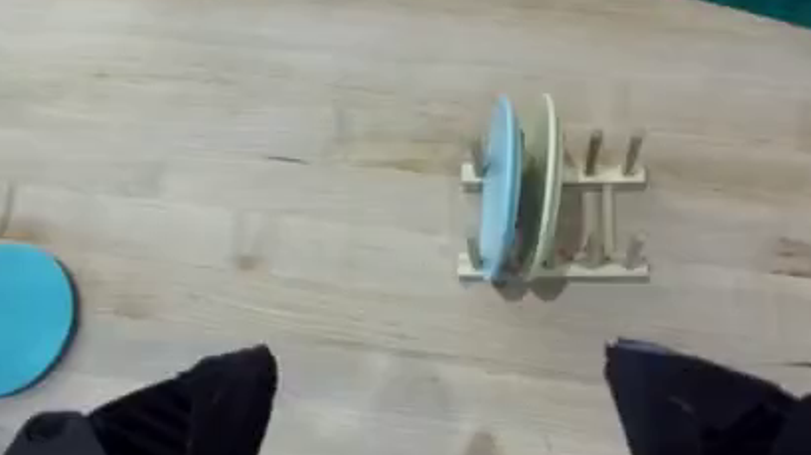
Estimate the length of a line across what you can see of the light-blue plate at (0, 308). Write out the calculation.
True size ~ 11.3 cm
Edges: (0, 247), (0, 396)
Size in the image = 396 - 247 = 149 px
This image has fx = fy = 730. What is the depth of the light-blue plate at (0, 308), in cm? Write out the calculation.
Depth = focal length * true size / size in the image = 730 * 11.3 / 149 = 55.4 cm
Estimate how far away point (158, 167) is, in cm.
55.7
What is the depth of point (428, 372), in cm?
49.3
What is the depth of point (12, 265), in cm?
54.2
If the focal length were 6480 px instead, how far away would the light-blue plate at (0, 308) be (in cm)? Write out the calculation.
Depth = focal length * true size / size in the image = 6480 * 11.3 / 149 = 491.4 cm
